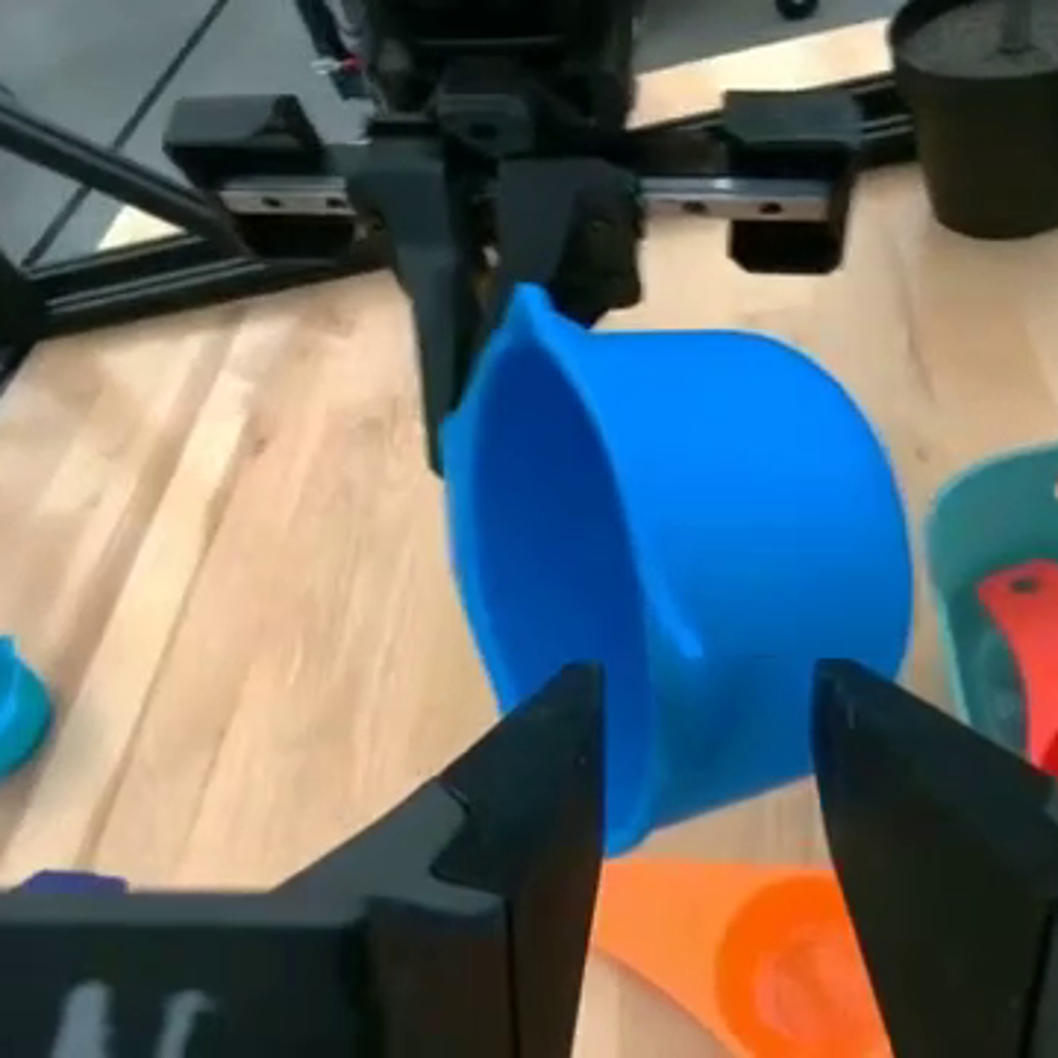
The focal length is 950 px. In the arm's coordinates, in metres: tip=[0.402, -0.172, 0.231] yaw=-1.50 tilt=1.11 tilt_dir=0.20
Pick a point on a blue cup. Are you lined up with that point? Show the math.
Blue cup: at (677, 501)
Going straight down, the gripper lands at: (724, 760)
Offset right in the image ≈ 0.000 m
Offset up in the image ≈ 0.023 m
Image right, in the arm's axes = (cos(yaw), sin(yaw)) = (cos(-1.50), sin(-1.50)) = (0.071, -0.997)
Image up, in the arm's axes = (-sin(yaw), cos(yaw)) = (0.997, 0.071)
Move = offset right · image right + offset up · image up = 0.000 · (0.071, -0.997) + 0.023 · (0.997, 0.071) = (0.023, 0.002) m
Target = tip + move = (0.402, -0.172) + (0.023, 0.002) = (0.425, -0.170) m
Distance to move = √(0.023² + 0.002²) = 0.023 m
Lined up (within 0.02 m)? 0.023 ≥ 0.02, so no
